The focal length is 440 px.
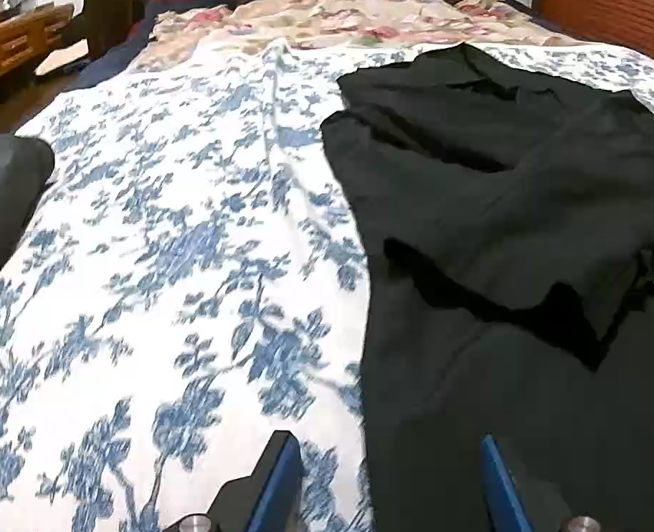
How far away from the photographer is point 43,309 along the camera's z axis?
20.1cm

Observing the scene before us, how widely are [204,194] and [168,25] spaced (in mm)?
1240

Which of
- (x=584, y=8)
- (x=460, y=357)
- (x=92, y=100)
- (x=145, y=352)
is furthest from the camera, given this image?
(x=584, y=8)

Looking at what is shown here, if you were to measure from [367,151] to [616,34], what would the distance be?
4.207 ft

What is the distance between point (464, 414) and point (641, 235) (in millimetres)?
144

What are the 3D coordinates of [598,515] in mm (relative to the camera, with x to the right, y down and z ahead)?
(76, 69, 93)

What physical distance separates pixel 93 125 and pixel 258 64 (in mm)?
247

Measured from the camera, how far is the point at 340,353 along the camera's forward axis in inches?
6.27

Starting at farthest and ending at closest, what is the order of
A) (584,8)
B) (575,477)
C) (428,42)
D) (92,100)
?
(584,8), (428,42), (92,100), (575,477)

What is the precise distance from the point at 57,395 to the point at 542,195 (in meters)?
0.24

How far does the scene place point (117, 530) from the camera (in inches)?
4.00

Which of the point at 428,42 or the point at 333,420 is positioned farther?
the point at 428,42

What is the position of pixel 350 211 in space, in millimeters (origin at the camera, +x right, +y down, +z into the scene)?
(13, -32, 263)

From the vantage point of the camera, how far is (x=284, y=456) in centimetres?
10.0

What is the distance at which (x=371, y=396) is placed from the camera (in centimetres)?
12.9

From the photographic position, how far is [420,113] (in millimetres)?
339

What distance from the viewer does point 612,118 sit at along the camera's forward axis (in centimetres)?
36.0

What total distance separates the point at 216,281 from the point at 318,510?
0.12 metres

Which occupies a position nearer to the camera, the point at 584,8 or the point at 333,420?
the point at 333,420

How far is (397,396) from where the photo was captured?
0.419ft

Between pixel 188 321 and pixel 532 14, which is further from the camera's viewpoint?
pixel 532 14

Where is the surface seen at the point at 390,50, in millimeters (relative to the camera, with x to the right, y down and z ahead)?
(98, -381, 710)

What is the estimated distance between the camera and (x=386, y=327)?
0.522ft
